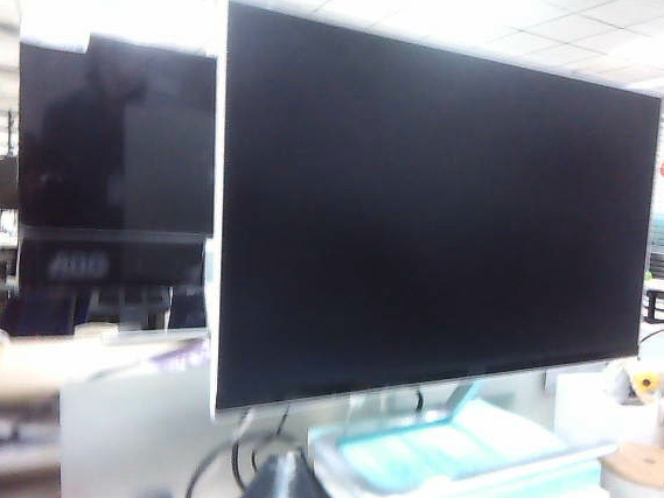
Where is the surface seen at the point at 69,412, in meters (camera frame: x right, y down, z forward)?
(-0.269, 0.168, 0.544)

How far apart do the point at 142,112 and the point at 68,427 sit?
115.8cm

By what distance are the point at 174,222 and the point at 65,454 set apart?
1.10 meters

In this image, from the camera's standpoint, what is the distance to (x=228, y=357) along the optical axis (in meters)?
0.46

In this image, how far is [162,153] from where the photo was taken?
1550 millimetres

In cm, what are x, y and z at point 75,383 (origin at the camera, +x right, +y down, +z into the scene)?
(-26.6, 13.9, 55.1)

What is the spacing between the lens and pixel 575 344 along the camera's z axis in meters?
0.62

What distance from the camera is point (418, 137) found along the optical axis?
1.671ft

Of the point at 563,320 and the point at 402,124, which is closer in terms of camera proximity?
the point at 402,124

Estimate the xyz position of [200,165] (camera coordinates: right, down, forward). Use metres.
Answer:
(-0.395, -0.251, 1.596)

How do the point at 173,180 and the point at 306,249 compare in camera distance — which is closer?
the point at 306,249

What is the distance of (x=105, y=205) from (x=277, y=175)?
120.6 centimetres

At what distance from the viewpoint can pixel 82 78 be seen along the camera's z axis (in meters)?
1.45

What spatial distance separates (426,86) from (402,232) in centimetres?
14.0

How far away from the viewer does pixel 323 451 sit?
0.54 metres

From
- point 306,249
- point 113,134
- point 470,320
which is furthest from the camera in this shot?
point 113,134

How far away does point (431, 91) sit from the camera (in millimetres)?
510

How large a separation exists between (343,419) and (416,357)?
0.502 feet

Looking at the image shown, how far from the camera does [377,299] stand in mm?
510

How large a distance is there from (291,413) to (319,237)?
0.823ft

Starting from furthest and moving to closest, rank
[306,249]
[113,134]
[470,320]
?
[113,134] → [470,320] → [306,249]

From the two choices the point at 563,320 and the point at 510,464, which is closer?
the point at 510,464

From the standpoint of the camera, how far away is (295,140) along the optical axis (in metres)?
0.46
